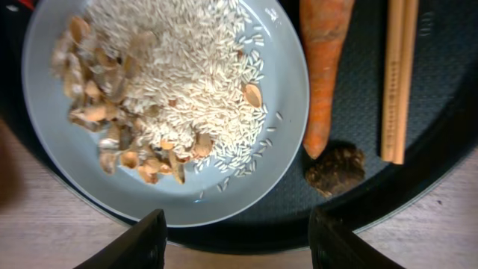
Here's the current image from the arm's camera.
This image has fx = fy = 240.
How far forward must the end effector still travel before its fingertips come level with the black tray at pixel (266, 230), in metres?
Approx. 0.080 metres.
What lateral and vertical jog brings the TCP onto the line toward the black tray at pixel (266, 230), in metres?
Move 0.023 metres right and 0.093 metres down to align with the black tray at pixel (266, 230).
